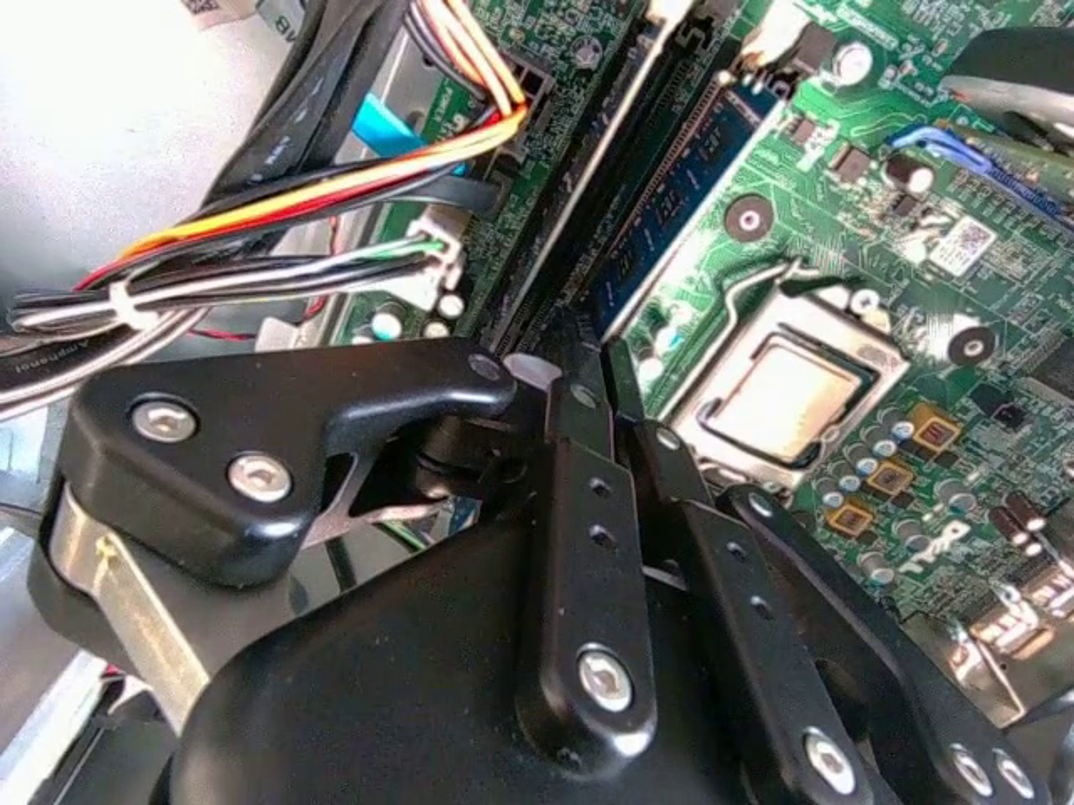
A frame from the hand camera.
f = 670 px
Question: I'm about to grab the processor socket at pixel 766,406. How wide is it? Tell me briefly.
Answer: 2.3 inches wide.

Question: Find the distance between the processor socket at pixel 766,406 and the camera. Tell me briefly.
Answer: Maybe 7.3 inches.

